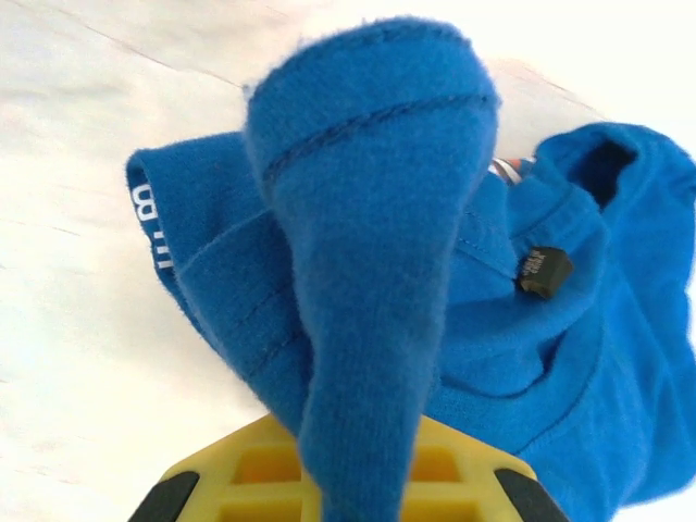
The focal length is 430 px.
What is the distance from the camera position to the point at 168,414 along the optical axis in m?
0.189

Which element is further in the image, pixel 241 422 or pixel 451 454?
pixel 241 422

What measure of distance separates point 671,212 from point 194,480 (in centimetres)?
22.0

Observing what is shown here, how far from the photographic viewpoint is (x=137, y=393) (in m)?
0.188

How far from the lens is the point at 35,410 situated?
18.2 centimetres

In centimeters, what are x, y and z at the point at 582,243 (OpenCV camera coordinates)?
(8.4, -0.7, 14.8)

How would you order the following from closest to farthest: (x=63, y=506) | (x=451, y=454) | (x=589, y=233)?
(x=451, y=454) < (x=589, y=233) < (x=63, y=506)

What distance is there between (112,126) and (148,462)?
0.497ft

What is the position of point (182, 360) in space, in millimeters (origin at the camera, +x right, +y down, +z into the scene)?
(-72, 44, 191)

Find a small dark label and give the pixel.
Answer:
(544, 270)

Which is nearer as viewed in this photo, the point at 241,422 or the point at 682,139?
the point at 241,422

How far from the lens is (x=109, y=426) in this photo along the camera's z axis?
7.30 inches

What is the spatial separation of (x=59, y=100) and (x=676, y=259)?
290 millimetres

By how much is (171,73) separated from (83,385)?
146 mm

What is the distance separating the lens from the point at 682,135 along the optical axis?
0.227 m

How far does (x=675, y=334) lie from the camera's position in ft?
0.643

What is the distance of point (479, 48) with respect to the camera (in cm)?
21.6

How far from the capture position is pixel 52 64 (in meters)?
0.191
